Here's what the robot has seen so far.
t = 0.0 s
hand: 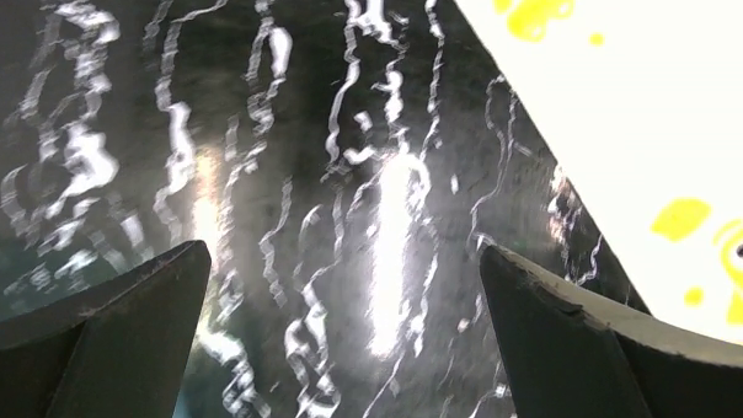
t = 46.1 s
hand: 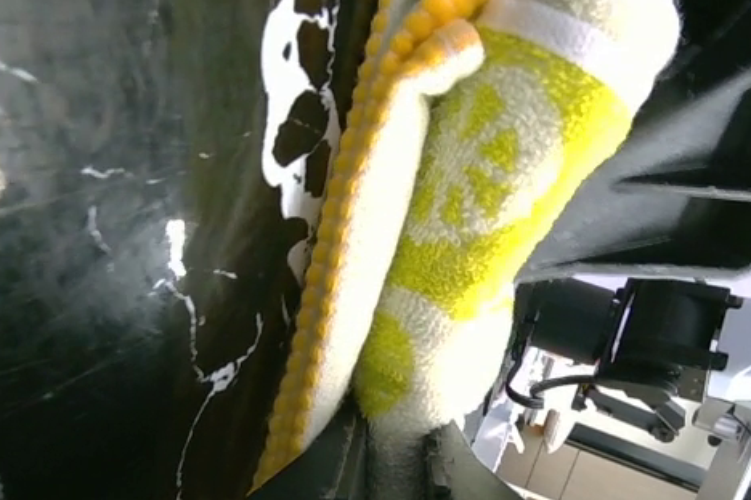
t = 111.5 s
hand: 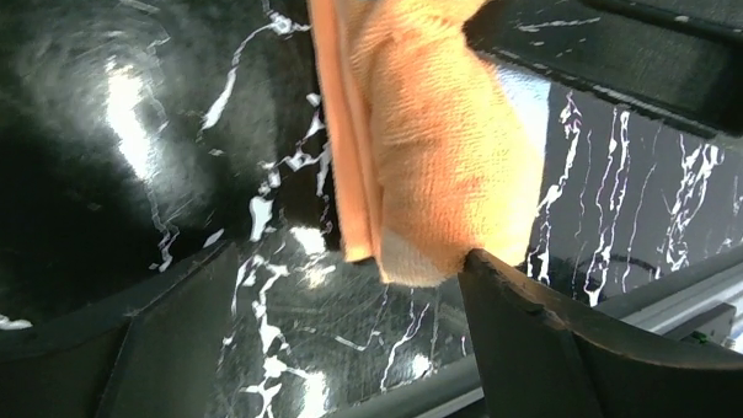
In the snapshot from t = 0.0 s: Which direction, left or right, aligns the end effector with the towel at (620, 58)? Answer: right
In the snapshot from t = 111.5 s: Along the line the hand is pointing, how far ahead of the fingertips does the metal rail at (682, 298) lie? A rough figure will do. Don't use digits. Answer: four inches
